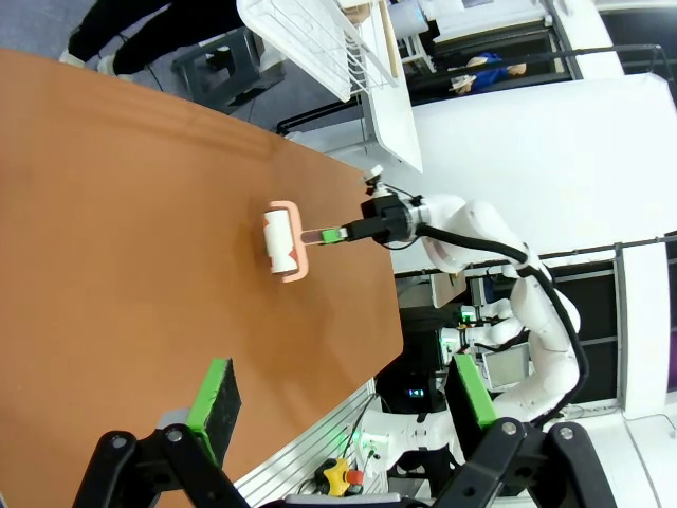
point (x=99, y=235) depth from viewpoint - 1.3 feet
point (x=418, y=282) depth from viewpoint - 7.8 feet
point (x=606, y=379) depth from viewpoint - 9.9 feet
